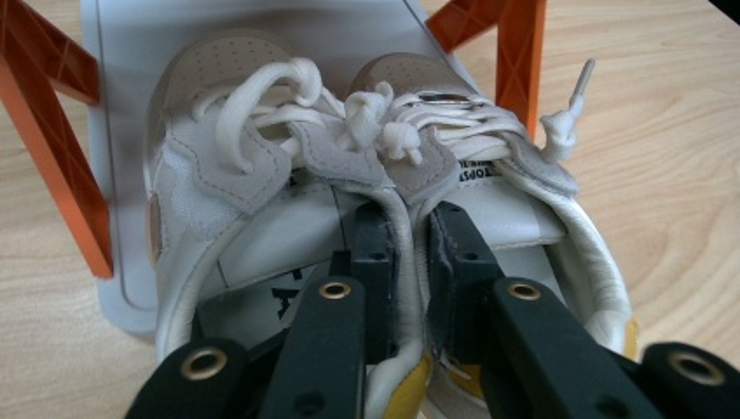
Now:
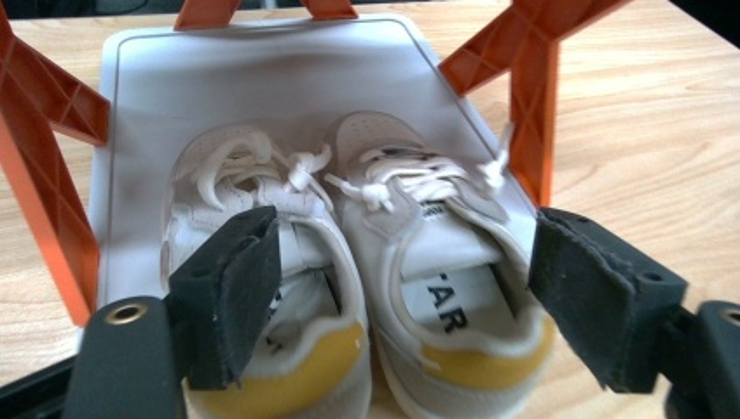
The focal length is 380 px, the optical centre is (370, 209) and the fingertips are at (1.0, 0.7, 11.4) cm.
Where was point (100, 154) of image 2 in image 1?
[94, 113]
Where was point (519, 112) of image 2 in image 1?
[505, 68]
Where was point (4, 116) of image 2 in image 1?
[12, 73]
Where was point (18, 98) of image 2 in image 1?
[19, 54]
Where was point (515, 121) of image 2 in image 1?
[502, 76]
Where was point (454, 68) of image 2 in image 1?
[442, 24]
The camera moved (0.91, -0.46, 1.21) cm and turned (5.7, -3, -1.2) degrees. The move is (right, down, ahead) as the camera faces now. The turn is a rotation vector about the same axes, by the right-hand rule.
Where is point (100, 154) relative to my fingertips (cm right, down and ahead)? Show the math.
In image 1: (94, 113)
Lens distortion: small
With the camera's turn undone = (94, 113) rotated by (-5.7, 3, 1.2) degrees = (130, 150)
Disparity in x = 130 − 100 = 30 px
Pixels from centre = 130 − 370 = -240 px
Depth = (focal length × move right − pixels from centre × move ahead) ÷ disparity = (380 × 0.91 − (-240) × 1.21) ÷ 30 = (345.8 − (-290.4)) ÷ 30 = 636.2 ÷ 30 = 21.2 cm
Right of the camera = (x − centre x) × depth ÷ focal length = (100 − 370) × 21.2 ÷ 380 = -15.1 cm
Down from the camera = (y − centre y) × depth ÷ focal length = (154 − 209) × 21.2 ÷ 380 = -3.1 cm
Offset = (right, down, depth) − fingertips = (-15.1, -3.1, 21.2) − (1.0, 0.7, 11.4) = (-16.1, -3.8, 9.8) cm
If I closed now, would that point be between the fingertips? no
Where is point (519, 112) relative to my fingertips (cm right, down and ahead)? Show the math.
In image 1: (505, 68)
Lens distortion: small
With the camera's turn undone = (505, 68) rotated by (-5.7, 3, 1.2) degrees = (526, 110)
Disparity in x = 526 − 519 = 7 px, too small to triangulate
Depth by eye ≈ 22.0 cm
Right of the camera = (x − centre x) × depth ÷ focal length = (519 − 370) × 22.0 ÷ 380 = 8.6 cm
Down from the camera = (y − centre y) × depth ÷ focal length = (112 − 209) × 22.0 ÷ 380 = -5.6 cm
Offset = (right, down, depth) − fingertips = (8.6, -5.6, 22.0) − (1.0, 0.7, 11.4) = (7.6, -6.3, 10.6) cm
If I closed now, would that point be between the fingertips? no
